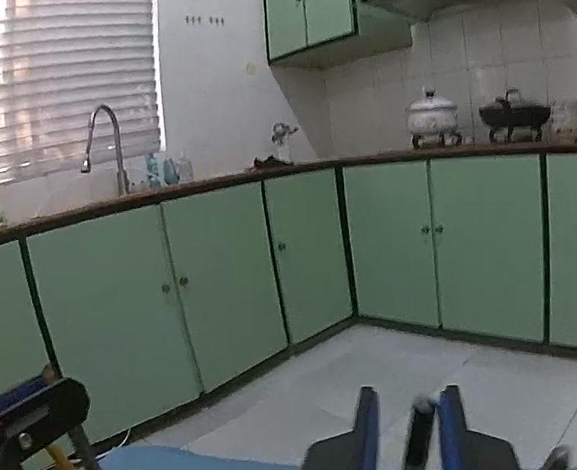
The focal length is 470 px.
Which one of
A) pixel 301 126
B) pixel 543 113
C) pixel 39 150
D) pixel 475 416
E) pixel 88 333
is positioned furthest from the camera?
pixel 301 126

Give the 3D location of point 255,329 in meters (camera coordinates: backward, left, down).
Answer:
(-1.792, 0.135, 0.359)

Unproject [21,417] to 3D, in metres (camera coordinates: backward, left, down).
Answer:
(-0.140, 0.100, 0.059)

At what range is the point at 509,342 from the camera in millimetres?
1640

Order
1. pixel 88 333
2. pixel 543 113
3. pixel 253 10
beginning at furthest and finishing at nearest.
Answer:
pixel 253 10
pixel 543 113
pixel 88 333

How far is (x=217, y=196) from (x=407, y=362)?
0.945 m

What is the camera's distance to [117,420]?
141.4 centimetres

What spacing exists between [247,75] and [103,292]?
4.797 ft

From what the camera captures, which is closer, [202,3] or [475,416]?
[475,416]

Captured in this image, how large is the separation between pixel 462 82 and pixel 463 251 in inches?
36.70

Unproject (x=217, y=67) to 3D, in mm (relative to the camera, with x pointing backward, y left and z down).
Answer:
(-2278, 395, -842)

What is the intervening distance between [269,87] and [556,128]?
5.067 ft

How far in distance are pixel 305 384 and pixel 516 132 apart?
1.296 meters

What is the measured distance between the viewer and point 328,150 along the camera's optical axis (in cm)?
281.1

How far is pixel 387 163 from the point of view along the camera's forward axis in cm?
188.7

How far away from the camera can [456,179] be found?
5.423 ft

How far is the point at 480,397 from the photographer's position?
134.7 centimetres

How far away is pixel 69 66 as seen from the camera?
5.861 feet

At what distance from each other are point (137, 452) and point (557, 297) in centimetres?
145.8

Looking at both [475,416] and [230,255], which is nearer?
[475,416]

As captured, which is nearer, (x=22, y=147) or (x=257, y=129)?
(x=22, y=147)

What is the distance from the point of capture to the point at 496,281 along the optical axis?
63.56 inches

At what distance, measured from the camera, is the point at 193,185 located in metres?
1.613
